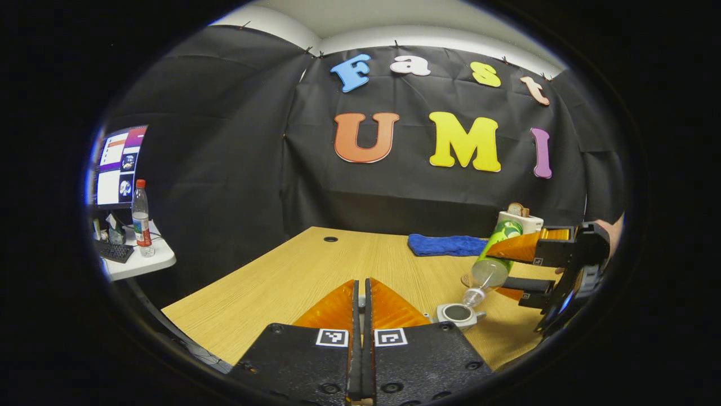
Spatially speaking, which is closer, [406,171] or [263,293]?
[263,293]

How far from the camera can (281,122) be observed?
769mm

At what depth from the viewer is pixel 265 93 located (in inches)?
24.97

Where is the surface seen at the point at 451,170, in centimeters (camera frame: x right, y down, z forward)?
(37.9, -16.7, 66.4)

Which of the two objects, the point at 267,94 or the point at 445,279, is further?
the point at 267,94

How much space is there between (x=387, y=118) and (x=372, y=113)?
0.08 metres

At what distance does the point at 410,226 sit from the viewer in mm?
723

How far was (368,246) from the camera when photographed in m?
0.58

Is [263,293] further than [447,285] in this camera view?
No

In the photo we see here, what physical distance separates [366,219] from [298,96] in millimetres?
879

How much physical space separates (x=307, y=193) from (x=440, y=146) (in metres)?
0.66

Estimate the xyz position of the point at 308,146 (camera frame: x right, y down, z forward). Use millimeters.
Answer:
(-253, -323, 803)

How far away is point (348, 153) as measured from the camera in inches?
30.80

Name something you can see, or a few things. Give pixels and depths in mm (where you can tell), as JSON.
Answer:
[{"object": "blue cloth", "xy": [445, 244], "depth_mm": 546}, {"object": "side table", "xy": [140, 263]}, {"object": "square grey teapot", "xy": [457, 313]}, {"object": "clear bottle", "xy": [140, 217]}, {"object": "wooden table", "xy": [315, 270], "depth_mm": 381}]

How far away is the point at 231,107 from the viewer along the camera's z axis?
1.671 ft

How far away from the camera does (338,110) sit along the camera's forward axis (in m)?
0.80

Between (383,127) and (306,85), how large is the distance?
1.946ft

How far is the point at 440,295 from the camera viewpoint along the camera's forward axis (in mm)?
293
